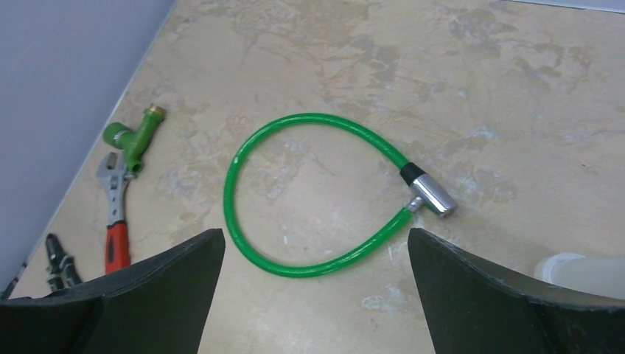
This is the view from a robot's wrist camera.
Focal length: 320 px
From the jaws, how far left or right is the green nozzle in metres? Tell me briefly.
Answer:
I'd say 0.28 m left.
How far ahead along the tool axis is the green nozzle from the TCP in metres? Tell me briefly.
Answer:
Around 0.29 m to go.
